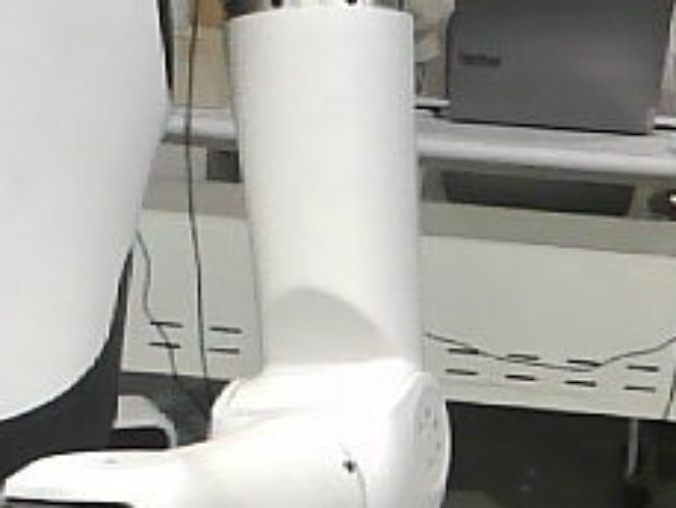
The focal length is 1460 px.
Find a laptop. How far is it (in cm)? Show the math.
Position in the image: (541, 54)
Edges: (446, 47), (661, 65)
Span in pixels = sqrt((661 - 446)^2 + (65 - 47)^2) = 216 px
Actual span: about 33.8 cm
Depth = focal length * actual span / span in pixels = 1460 * 33.8 / 216 = 228.5 cm
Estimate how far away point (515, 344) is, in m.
2.374
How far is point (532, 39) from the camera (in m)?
2.299
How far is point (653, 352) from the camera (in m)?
2.337
